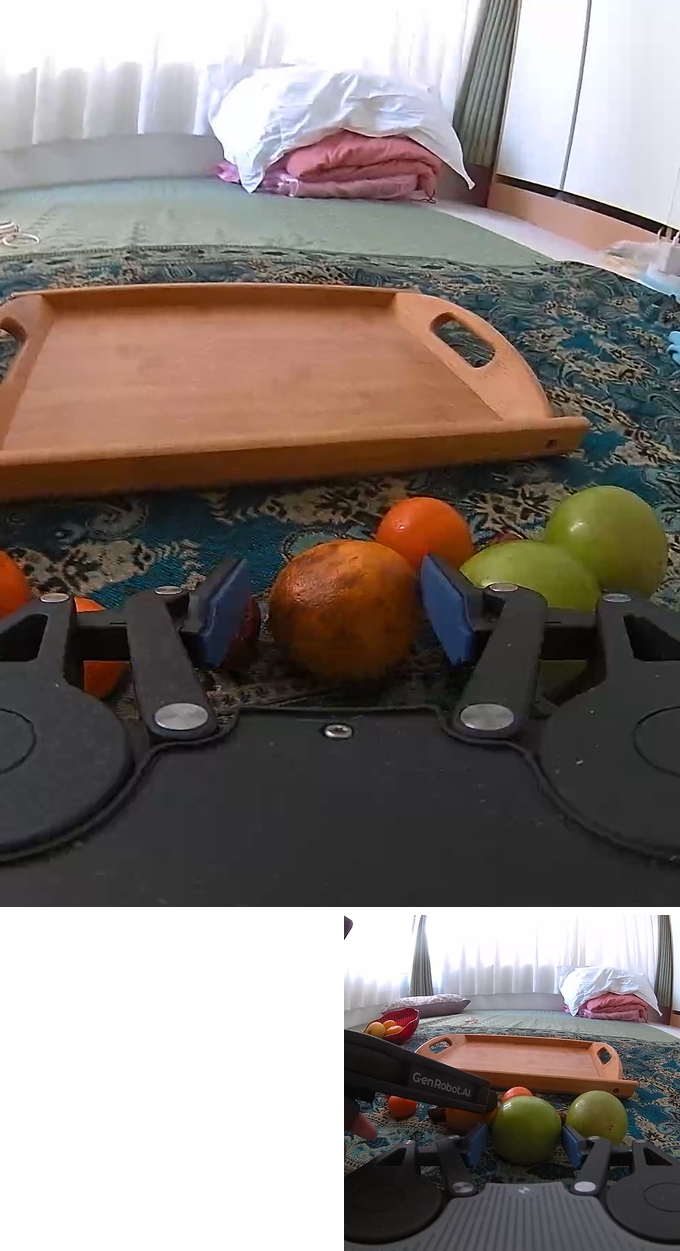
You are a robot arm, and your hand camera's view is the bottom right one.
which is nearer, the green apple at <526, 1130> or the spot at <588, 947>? The green apple at <526, 1130>
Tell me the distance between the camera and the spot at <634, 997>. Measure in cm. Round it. Approximately 119cm
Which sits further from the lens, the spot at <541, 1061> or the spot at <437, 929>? The spot at <437, 929>
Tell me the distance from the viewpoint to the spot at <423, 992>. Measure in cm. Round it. Approximately 165cm
